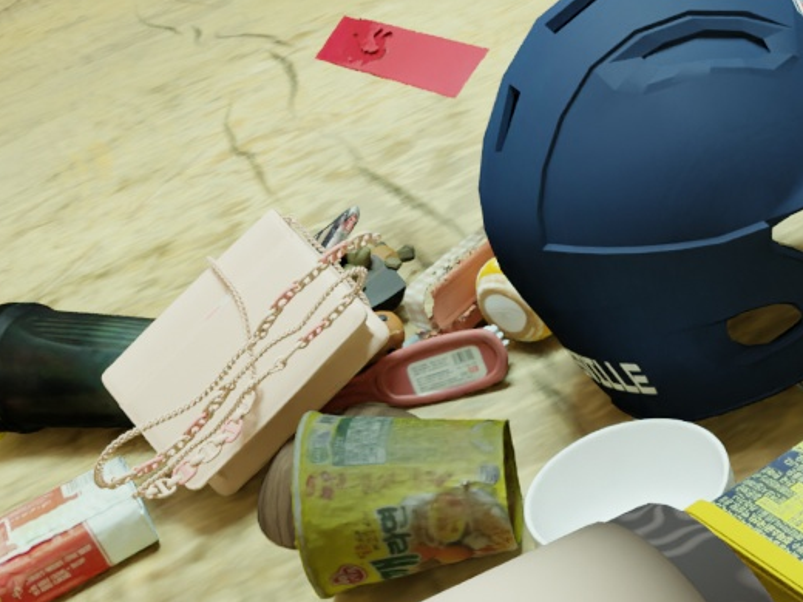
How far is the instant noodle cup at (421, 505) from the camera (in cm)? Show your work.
Edges: (292, 505), (520, 505)
Actual span ~ 12.0 cm
Span in the image = 520 - 292 = 228 px
Focal length ~ 1420 px
Depth = focal length * actual span / span in the image = 1420 * 12.0 / 228 = 74.7 cm
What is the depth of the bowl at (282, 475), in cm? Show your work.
Edges: (385, 404), (265, 538)
Actual span ~ 10.7 cm
Span in the image = sqrt((385 - 265)**2 + (538 - 404)**2) = 180 px
Depth = focal length * actual span / span in the image = 1420 * 10.7 / 180 = 84.4 cm
